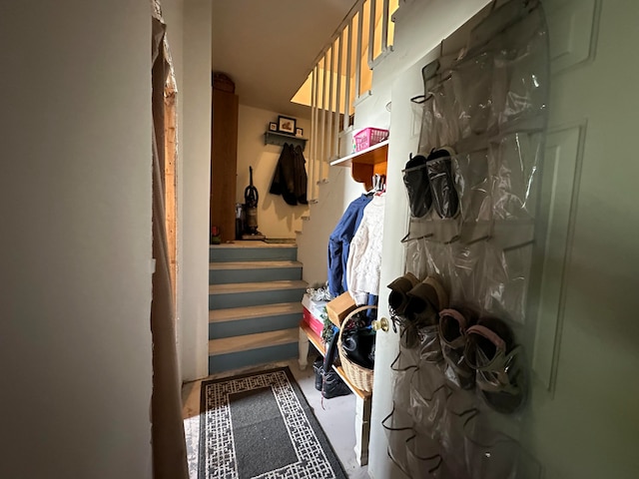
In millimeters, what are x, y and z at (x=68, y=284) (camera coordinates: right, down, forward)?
(-352, 64, 359)

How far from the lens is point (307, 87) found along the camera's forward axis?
3412mm

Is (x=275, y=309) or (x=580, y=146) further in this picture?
(x=275, y=309)

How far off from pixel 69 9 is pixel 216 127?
2944mm

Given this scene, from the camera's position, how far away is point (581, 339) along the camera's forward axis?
0.48 metres

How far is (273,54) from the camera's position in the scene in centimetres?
252

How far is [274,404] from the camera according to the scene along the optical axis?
1732 mm

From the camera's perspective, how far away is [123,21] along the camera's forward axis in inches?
20.0

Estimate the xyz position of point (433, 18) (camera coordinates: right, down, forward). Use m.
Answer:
(0.46, -0.89, 1.03)

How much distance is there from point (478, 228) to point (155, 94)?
116cm

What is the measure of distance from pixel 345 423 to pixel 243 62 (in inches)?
131

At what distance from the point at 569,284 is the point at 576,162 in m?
0.23

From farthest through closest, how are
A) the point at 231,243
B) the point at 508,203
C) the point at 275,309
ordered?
1. the point at 231,243
2. the point at 275,309
3. the point at 508,203

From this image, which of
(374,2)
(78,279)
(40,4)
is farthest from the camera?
(374,2)

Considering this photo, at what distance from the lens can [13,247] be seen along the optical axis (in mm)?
268

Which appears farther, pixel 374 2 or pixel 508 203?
pixel 374 2

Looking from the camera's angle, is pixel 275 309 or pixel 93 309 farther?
pixel 275 309

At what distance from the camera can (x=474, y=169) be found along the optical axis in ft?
2.23

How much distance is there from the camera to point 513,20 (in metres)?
0.59

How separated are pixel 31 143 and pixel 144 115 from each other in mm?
399

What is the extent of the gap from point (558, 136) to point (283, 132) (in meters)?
3.71

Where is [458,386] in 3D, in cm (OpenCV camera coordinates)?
(39, 41, 71)

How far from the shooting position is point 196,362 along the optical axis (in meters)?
1.96
